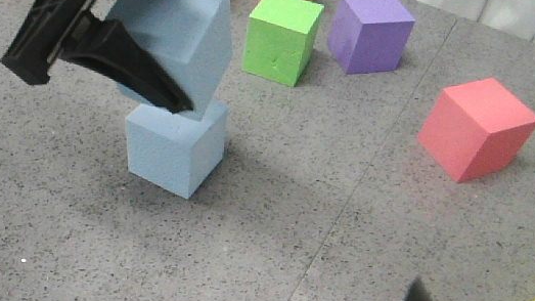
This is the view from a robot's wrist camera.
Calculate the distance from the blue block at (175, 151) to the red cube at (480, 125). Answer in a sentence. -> distance from the blue block at (175, 151) to the red cube at (480, 125) is roughly 0.254 meters
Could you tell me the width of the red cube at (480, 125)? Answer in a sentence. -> The span of the red cube at (480, 125) from edge to edge is 0.089 meters.
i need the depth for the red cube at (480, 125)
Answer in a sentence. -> From where the picture was taken, the red cube at (480, 125) is about 0.421 meters away.
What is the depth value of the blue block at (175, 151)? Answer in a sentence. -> Seen from the camera, the blue block at (175, 151) lies at a depth of 0.381 meters.
